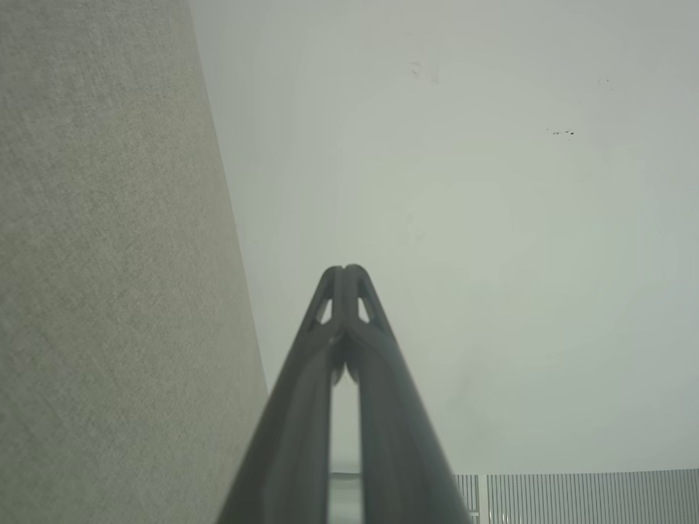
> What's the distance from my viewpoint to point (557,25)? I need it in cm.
47.6
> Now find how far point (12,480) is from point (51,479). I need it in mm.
22
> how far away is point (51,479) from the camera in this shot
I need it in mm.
164
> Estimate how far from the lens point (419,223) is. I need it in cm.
66.5
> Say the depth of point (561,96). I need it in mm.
529
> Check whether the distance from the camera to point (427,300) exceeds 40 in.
No
